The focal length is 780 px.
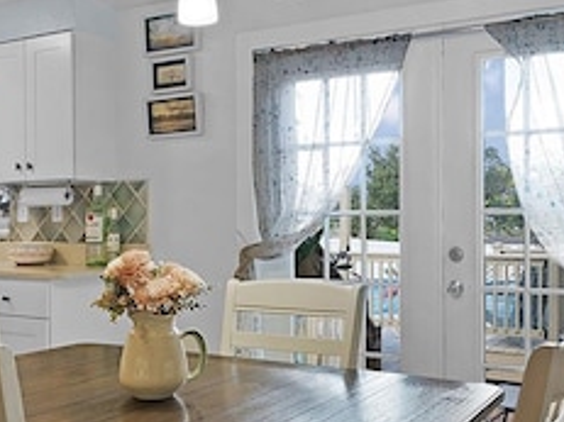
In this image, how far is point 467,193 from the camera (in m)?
3.32

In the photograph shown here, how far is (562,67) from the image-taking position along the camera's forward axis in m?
3.12

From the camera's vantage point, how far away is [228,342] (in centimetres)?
226

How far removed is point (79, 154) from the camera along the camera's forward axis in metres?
4.04

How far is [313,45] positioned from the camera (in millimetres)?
3647

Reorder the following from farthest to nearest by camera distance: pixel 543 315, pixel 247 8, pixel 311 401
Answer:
pixel 247 8
pixel 543 315
pixel 311 401

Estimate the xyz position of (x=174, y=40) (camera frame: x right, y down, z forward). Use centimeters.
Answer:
(-55, -87, 402)

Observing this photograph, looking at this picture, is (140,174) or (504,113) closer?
(504,113)

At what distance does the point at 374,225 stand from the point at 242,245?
65 centimetres

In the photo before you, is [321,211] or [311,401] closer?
[311,401]

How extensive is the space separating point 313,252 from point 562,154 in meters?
1.20

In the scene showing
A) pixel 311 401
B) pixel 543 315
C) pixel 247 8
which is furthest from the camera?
pixel 247 8

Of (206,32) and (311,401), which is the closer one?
(311,401)

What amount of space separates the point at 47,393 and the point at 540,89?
7.57ft

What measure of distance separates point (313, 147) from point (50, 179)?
59.5 inches

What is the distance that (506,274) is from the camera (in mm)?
3282

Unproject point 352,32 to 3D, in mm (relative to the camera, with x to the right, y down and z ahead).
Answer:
(309, -786, 3519)

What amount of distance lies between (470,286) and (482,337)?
0.22 m

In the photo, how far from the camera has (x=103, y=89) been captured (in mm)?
4191

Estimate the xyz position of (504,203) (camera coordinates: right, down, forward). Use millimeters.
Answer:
(912, -26, 3275)

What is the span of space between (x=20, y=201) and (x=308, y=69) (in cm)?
210

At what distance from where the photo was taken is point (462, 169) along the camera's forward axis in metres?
3.33

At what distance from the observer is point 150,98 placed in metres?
4.12
